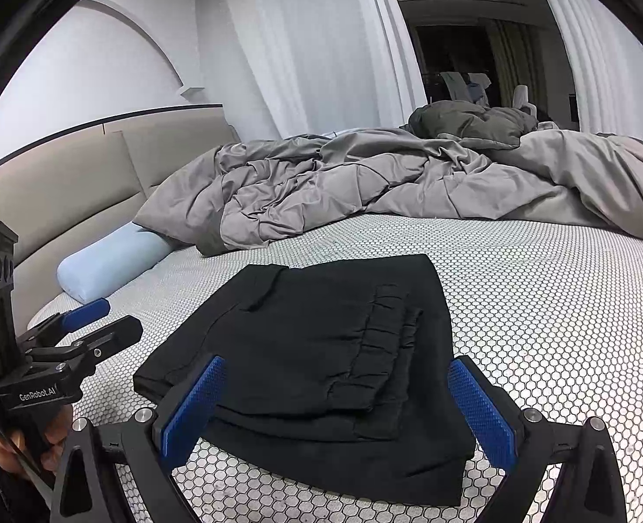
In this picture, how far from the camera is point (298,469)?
5.8 inches

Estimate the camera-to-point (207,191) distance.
40.1 inches

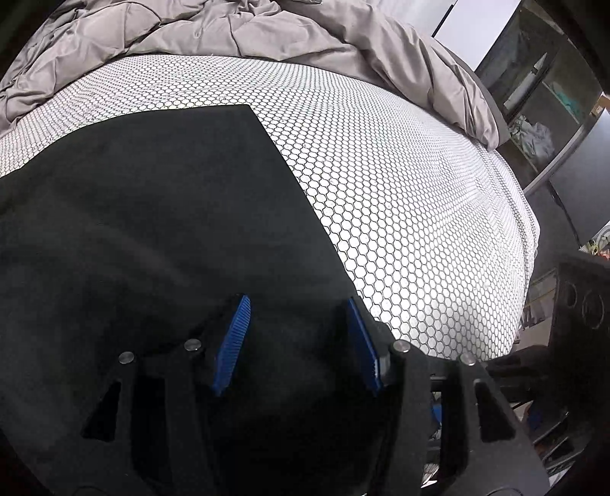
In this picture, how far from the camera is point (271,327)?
4.9 inches

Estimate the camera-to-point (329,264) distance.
6.3 inches

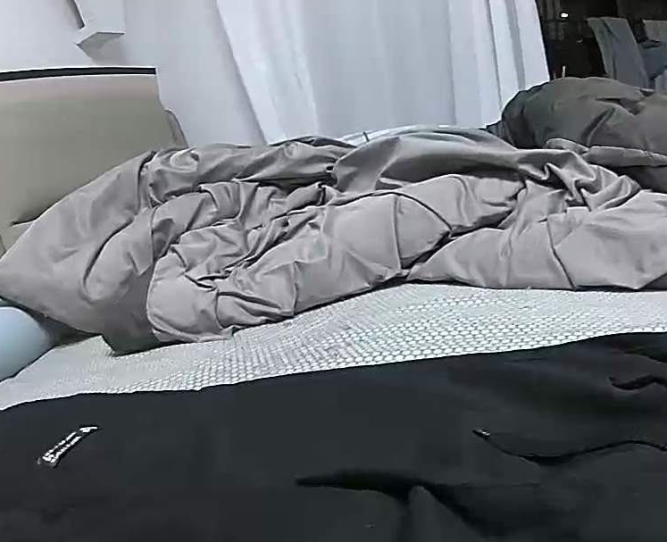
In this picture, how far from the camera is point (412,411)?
17.0 inches

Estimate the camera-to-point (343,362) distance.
25.2 inches

